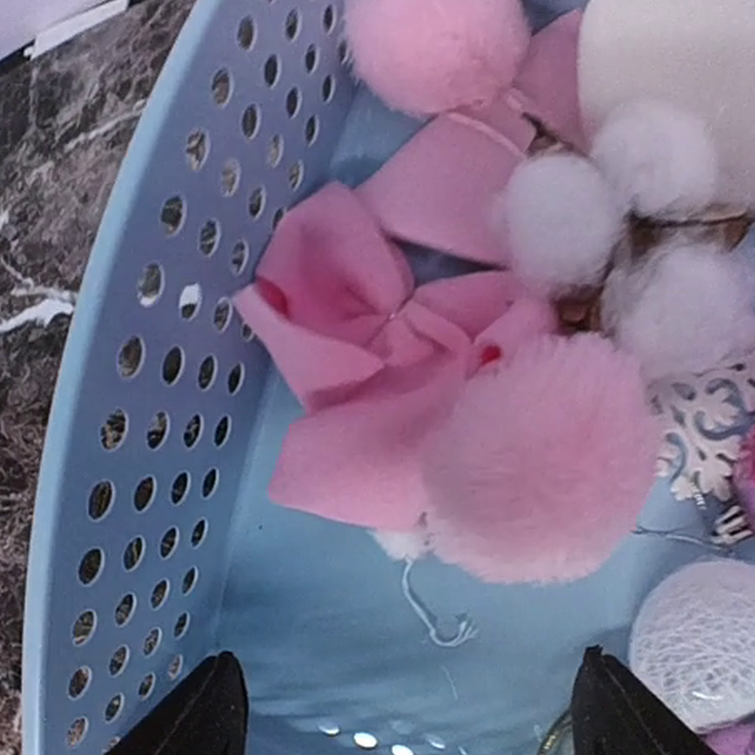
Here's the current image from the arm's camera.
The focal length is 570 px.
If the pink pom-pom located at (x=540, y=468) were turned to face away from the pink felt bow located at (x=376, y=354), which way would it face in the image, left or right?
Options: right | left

right

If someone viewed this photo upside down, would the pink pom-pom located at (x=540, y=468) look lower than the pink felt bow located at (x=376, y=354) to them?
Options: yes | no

no

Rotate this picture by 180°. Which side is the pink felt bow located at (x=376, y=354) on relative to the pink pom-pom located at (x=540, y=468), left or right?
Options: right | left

right

